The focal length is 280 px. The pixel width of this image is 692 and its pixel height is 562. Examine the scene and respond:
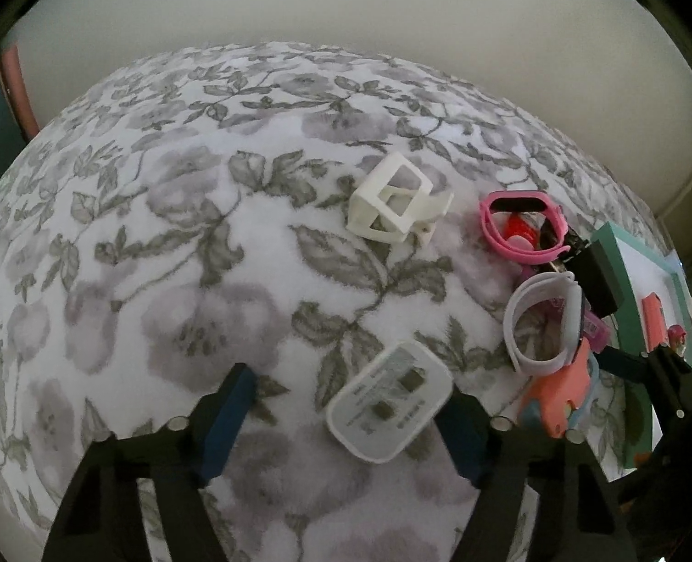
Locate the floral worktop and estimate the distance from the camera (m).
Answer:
(177,263), 0.136 m

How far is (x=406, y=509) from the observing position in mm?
95

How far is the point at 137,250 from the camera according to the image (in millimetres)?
136

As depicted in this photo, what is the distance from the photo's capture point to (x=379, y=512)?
0.306ft

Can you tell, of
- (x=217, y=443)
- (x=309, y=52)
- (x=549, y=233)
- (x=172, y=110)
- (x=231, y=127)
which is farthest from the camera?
(x=309, y=52)

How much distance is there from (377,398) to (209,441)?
52 millimetres

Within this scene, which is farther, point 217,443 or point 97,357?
point 97,357

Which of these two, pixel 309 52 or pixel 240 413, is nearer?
pixel 240 413

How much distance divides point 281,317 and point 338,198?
0.084 meters

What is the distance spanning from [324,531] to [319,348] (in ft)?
0.285

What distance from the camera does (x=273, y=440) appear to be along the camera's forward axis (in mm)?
104

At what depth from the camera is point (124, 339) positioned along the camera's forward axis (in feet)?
0.366

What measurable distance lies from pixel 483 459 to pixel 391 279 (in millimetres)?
102

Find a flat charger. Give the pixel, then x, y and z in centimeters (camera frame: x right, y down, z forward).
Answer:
[391,403], at (1.4, 3.7, 7.9)

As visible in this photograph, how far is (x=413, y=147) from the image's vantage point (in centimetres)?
21.1

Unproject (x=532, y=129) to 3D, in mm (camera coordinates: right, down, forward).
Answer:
(277, -226, 305)

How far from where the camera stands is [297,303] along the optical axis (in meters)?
0.135

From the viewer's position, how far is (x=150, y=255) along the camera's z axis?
136 mm

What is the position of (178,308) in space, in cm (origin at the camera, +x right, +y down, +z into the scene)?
(-8.5, 1.3, 12.5)
